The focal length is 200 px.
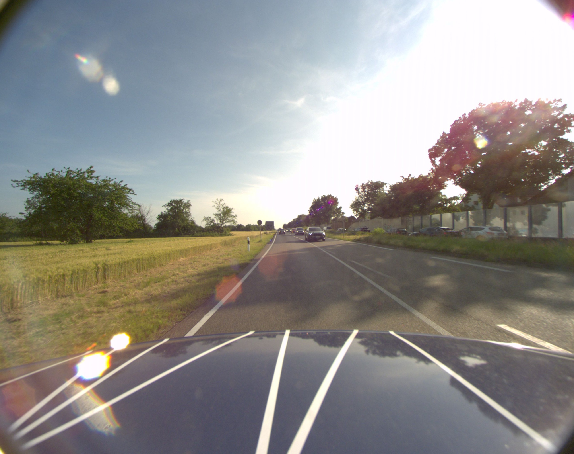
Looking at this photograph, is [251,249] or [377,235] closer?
[251,249]

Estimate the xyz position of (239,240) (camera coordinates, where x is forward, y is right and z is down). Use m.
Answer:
(27.91, -6.80, 1.60)

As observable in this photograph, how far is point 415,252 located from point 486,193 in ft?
78.3

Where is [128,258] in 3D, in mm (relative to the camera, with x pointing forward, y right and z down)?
(9314, -7382, 1357)

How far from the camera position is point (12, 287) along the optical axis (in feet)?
15.7

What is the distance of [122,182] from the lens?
2307 cm

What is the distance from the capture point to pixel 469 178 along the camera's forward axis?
26.3m

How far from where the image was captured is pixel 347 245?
54.1 feet

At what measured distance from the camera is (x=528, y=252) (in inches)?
275

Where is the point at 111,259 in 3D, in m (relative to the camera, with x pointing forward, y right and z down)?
(9.61, -8.44, 1.43)

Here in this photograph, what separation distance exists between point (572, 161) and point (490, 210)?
26.0 feet

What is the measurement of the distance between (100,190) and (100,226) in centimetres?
427

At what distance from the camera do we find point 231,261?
10158 millimetres

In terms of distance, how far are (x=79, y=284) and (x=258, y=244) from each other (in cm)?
1441

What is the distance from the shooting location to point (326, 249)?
1415 centimetres

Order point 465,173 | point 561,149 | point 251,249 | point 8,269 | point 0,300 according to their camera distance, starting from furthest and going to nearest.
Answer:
point 465,173
point 561,149
point 251,249
point 8,269
point 0,300

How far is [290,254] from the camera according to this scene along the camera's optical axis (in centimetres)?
1277

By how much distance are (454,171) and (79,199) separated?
1786 inches

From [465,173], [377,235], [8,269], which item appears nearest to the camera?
[8,269]

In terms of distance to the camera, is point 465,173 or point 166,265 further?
point 465,173

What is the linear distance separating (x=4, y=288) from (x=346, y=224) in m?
65.9

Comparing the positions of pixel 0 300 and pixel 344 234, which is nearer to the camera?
pixel 0 300

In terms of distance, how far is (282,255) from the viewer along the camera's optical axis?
12304 millimetres
